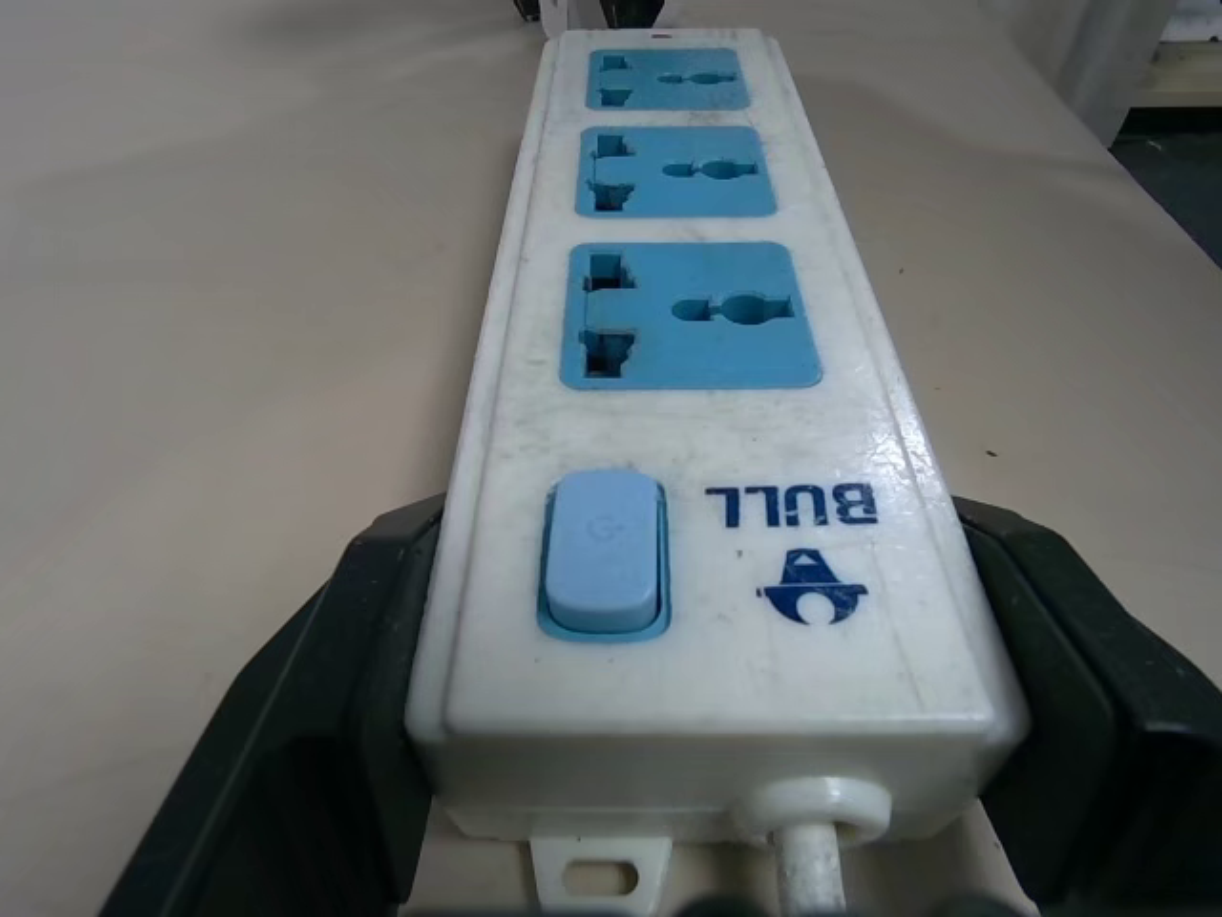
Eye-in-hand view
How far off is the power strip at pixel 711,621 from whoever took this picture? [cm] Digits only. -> 7.1
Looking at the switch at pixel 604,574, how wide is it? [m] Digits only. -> 0.011
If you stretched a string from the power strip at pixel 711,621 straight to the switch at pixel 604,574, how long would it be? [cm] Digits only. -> 1.1
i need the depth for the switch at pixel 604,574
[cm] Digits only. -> 7.1
